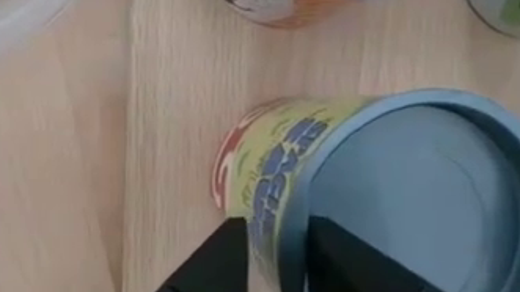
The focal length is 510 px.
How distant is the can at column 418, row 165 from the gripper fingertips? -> The fingertips are 0.036 m from the can at column 418, row 165.
